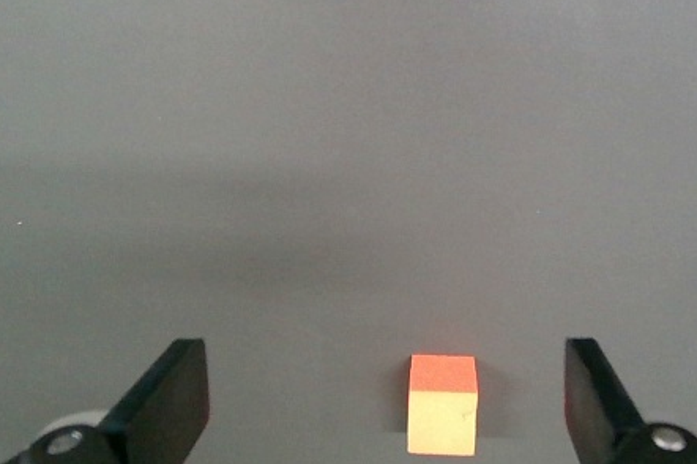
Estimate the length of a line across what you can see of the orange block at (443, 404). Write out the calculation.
Physical size ≈ 5.9 cm
Edge pixels: (408, 403), (476, 406)
Size in pixels = √((476 - 408)² + (406 - 403)²) = 68 px
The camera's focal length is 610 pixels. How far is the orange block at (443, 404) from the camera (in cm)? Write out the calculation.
Distance from the camera = focal length · physical size / size in pixels = 610 · 5.9 / 68 = 52.9 cm
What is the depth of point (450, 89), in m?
0.542
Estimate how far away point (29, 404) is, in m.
0.612
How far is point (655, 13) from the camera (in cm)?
52.6
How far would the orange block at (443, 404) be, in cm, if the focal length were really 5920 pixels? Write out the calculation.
Distance from the camera = focal length · physical size / size in pixels = 5920 · 5.9 / 68 = 513.6 cm
